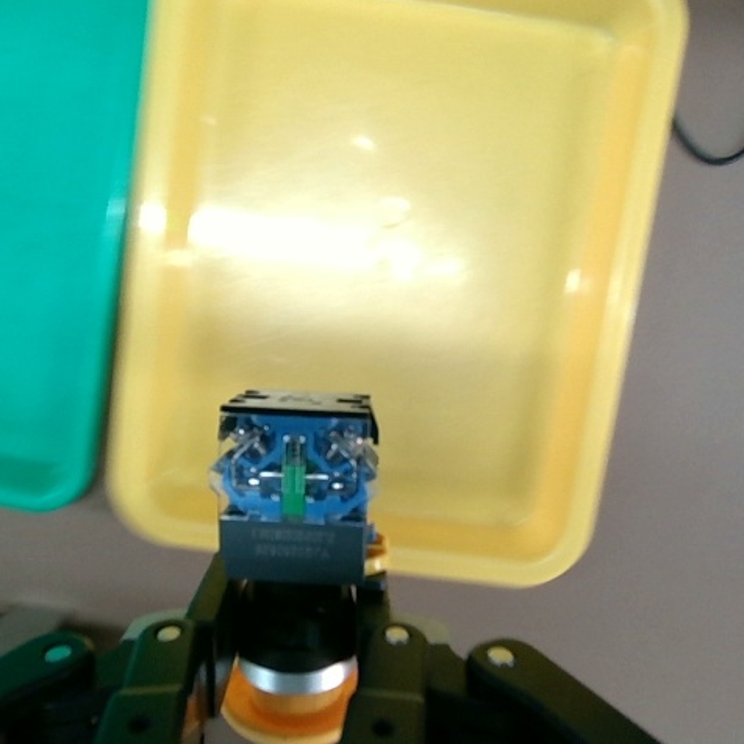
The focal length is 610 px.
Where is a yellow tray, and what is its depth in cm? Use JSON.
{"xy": [397, 189], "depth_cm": 33.5}
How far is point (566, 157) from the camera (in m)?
0.34
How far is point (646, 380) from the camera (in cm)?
35.2
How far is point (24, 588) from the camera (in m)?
0.36
